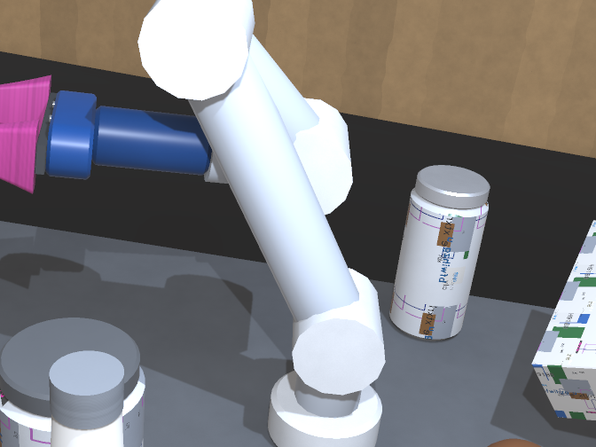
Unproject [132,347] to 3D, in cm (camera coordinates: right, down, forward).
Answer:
(-9.6, 7.2, 51.8)

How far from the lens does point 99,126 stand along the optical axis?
23.29 inches

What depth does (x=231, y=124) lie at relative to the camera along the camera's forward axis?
0.56 metres

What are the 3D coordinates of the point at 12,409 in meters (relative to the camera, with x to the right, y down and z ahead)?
(-0.155, 0.101, 0.484)

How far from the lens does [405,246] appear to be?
0.81 m

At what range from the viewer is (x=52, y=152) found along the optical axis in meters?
0.56

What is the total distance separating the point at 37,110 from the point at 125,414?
254 millimetres

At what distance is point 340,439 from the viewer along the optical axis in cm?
64.8

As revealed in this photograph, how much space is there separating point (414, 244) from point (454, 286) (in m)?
0.05

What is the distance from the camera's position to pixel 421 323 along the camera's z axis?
0.81 m

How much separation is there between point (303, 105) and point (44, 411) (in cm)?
26.1

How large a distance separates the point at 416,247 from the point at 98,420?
1.554 feet

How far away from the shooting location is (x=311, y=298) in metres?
0.61

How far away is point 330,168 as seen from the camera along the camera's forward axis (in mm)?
610

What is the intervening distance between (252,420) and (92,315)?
0.20 metres

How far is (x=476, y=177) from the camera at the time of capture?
31.23 inches

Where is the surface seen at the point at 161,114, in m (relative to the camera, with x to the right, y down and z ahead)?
(-0.093, -0.074, 0.611)
